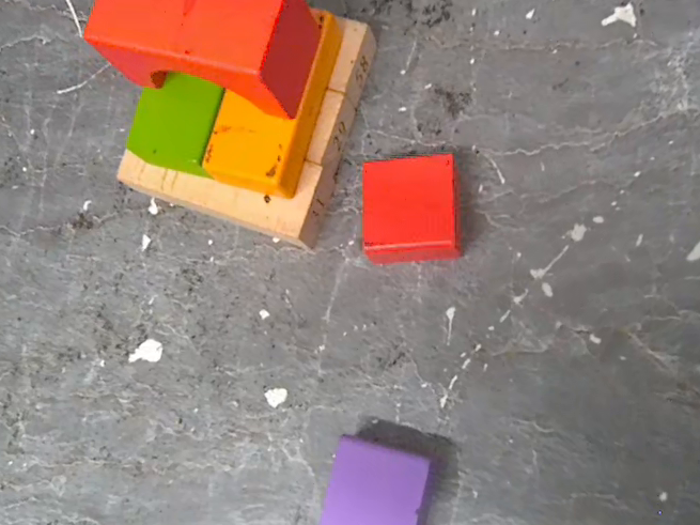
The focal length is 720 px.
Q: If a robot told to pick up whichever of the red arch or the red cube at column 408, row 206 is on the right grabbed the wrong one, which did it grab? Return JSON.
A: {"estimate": "the red arch"}
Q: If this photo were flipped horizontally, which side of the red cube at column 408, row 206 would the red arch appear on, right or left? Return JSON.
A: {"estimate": "right"}
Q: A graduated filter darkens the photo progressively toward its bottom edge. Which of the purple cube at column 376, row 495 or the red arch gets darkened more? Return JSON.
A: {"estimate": "the purple cube"}
